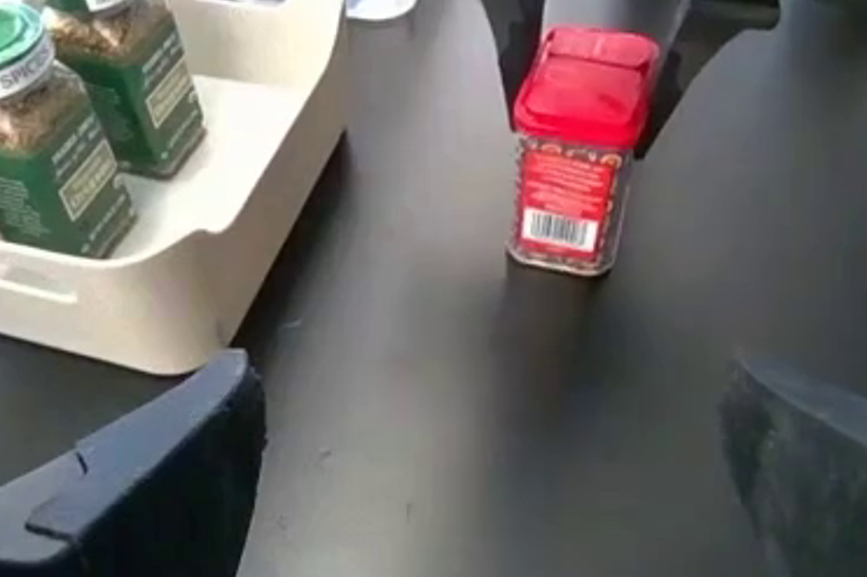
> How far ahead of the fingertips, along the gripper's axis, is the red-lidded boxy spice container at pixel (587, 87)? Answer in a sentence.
The forward offset of the red-lidded boxy spice container at pixel (587, 87) from the gripper's fingertips along the gripper's pointing direction is 7.5 in.
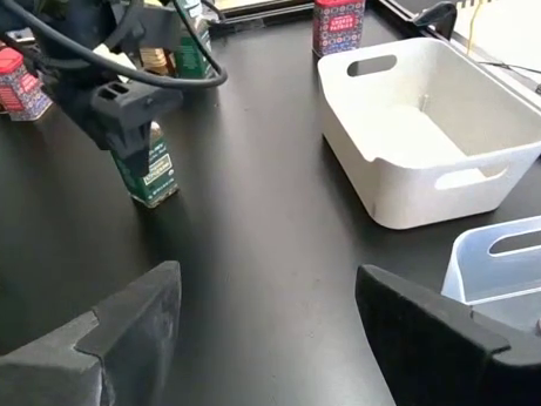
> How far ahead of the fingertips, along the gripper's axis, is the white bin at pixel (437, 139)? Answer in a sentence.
The forward offset of the white bin at pixel (437, 139) from the gripper's fingertips along the gripper's pointing direction is 12.9 in.
